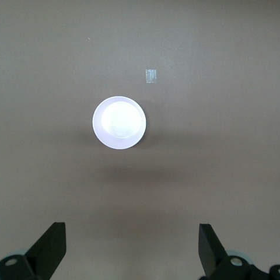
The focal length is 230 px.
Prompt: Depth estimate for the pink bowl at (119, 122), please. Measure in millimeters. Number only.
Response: 549

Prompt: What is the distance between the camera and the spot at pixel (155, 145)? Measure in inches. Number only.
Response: 22.4

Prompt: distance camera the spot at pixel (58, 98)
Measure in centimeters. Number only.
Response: 55.1

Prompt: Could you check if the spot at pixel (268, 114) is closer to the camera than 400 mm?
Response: no

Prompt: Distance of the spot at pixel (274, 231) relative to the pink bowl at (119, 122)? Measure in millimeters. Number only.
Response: 515

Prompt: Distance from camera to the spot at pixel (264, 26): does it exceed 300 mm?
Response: yes

